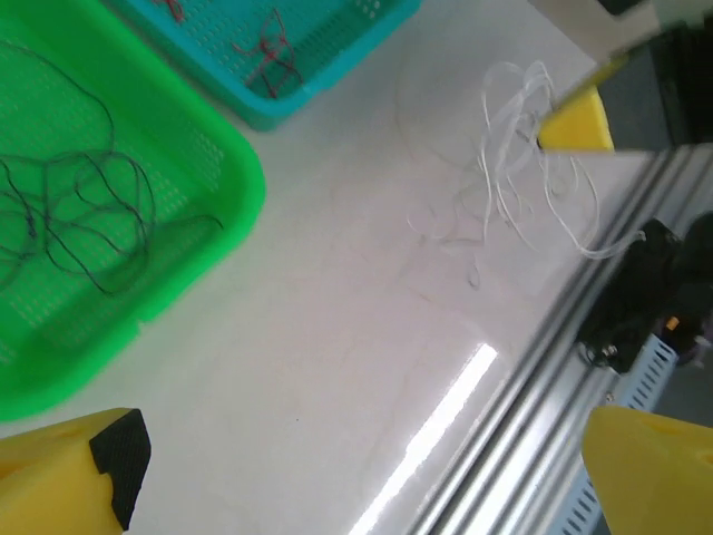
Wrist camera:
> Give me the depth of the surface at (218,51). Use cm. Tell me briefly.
The depth of the surface at (218,51) is 46.1 cm.
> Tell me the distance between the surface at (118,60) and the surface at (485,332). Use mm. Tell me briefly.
The Euclidean distance from the surface at (118,60) to the surface at (485,332) measures 423 mm.
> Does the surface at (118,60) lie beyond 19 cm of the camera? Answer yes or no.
yes
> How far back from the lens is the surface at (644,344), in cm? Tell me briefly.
From the lens, the surface at (644,344) is about 49.4 cm away.
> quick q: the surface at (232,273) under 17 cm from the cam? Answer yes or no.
no
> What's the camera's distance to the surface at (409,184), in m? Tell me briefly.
From the lens, the surface at (409,184) is about 0.482 m away.
